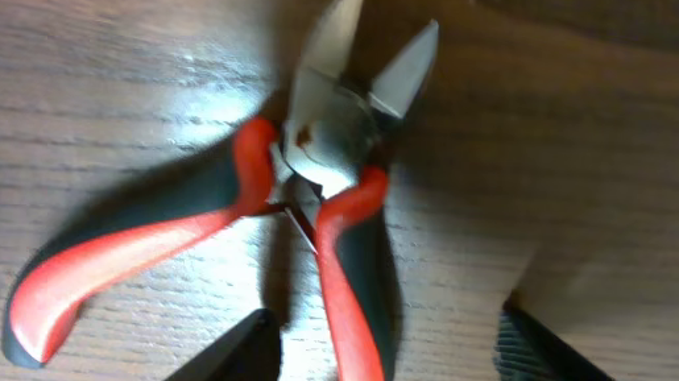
what's the side-to-side gap from the fingers to the red-and-black cutting pliers
Tell me briefly.

Maybe 0.8cm left.

Measure how far the red-and-black cutting pliers sits above or below the gripper's centerline in the wrist view. Tell me briefly.

Looks like 5.1cm up.

